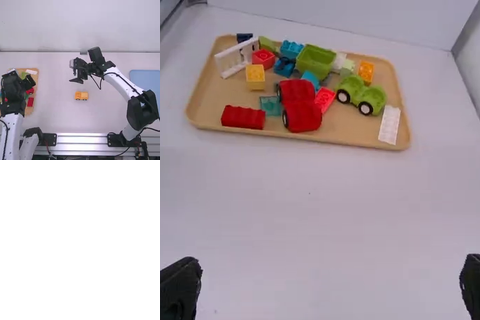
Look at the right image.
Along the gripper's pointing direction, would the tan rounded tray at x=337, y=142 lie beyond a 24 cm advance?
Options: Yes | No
Yes
